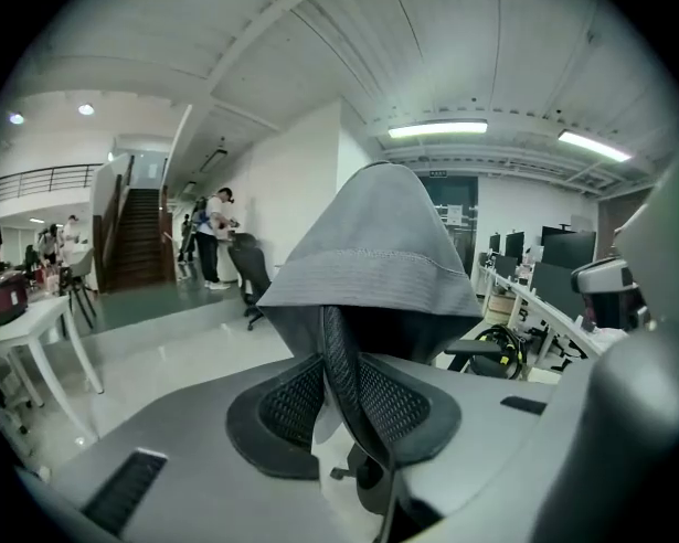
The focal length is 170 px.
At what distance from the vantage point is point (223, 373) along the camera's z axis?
3.800 ft

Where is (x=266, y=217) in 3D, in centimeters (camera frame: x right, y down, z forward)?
(-118.7, -87.4, 252.5)

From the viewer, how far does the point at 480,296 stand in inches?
121.26

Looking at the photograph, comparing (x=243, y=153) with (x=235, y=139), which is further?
(x=243, y=153)

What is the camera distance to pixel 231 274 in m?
2.891

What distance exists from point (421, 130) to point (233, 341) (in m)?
3.294

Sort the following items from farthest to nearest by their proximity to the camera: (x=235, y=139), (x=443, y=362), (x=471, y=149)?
1. (x=235, y=139)
2. (x=471, y=149)
3. (x=443, y=362)

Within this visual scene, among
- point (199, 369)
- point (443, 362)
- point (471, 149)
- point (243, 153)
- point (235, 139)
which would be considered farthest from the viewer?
point (243, 153)

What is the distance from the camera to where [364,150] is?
2195mm

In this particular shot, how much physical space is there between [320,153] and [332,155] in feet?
0.640

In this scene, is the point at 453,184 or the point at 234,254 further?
the point at 453,184

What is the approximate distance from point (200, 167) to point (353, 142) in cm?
395.8

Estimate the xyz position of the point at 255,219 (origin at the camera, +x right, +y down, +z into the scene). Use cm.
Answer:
(-148.6, -93.1, 270.5)

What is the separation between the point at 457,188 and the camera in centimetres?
307.7

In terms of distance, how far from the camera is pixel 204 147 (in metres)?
2.323

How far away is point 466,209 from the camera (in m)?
3.059

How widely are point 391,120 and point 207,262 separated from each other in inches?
143.04

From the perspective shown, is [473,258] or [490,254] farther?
[473,258]

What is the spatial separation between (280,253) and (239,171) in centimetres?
230.1

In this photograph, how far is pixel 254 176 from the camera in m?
2.617

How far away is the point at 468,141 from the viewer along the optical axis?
1983mm

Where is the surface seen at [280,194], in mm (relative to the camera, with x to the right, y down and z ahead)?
(-868, -1141, 2274)

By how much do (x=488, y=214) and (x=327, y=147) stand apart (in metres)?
3.528
